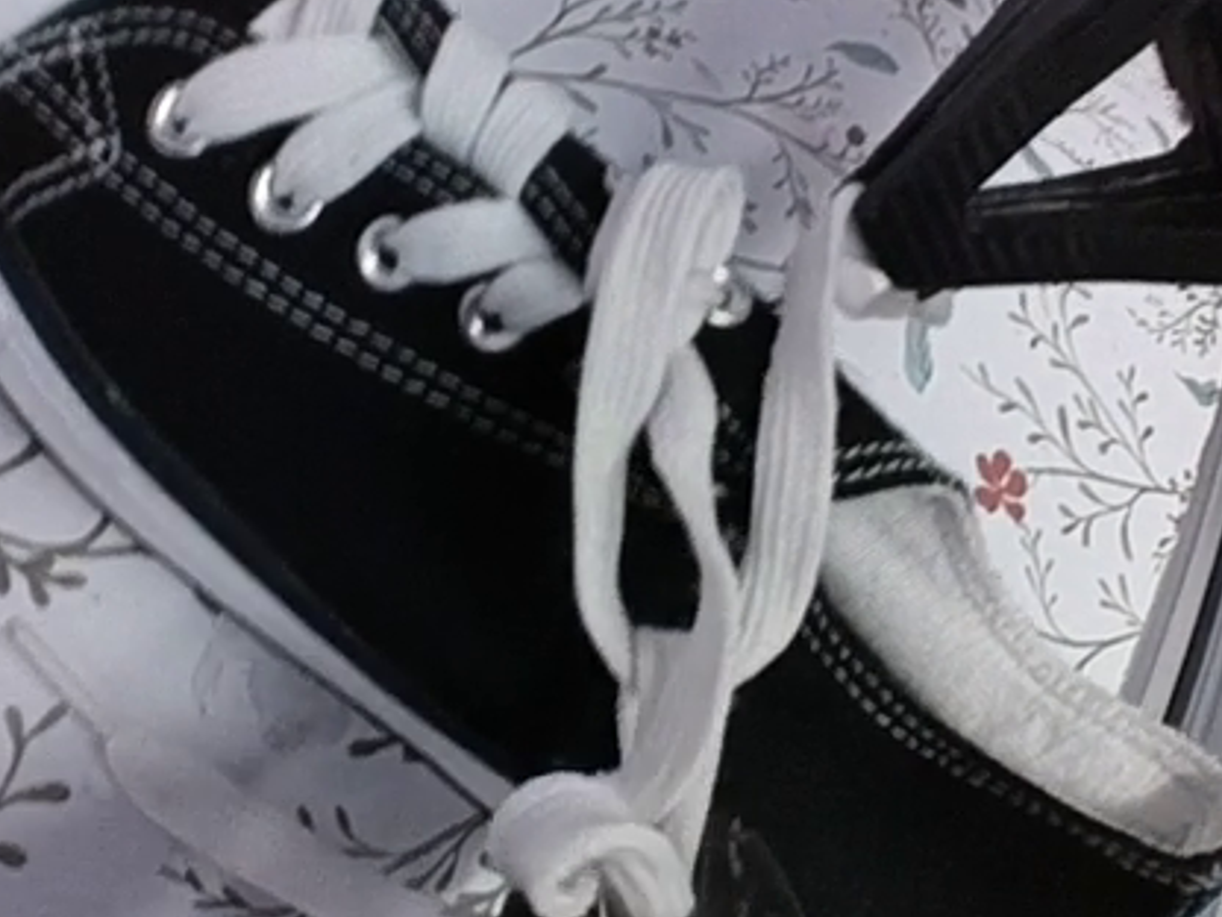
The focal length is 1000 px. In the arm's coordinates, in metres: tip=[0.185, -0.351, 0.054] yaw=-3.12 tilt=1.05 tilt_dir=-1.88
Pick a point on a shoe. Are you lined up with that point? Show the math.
Shoe: pixel (433, 383)
Where the gripper would land, going straight down: (653, 870)
Offset right in the picture ≈ -0.023 m
Offset up in the picture ≈ 0.060 m
Picture right, in the arm's axes = (cos(yaw), sin(yaw)) = (cos(-3.12), sin(-3.12)) = (-1.000, -0.022)
Picture up, in the arm's axes = (-sin(yaw), cos(yaw)) = (0.022, -1.000)
Move = offset right × picture right + offset up × picture up = -0.023 × (-1.000, -0.022) + 0.060 × (0.022, -1.000) = (0.024, -0.059) m
Target = tip + move = (0.185, -0.351) + (0.024, -0.059) = (0.209, -0.410) m
Length of the move = √(0.024² + (-0.059)²) = 0.064 m
Lined up (within 0.02 m)? 0.064 ≥ 0.02, so no
